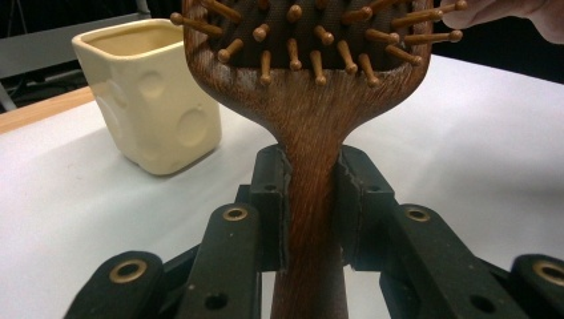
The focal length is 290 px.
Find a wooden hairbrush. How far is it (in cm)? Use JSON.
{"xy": [310, 64], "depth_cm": 7.8}
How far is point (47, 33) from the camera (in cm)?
139.4
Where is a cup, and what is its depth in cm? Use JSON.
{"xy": [158, 110], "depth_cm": 21.5}
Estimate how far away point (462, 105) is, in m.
0.37
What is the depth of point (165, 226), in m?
0.22
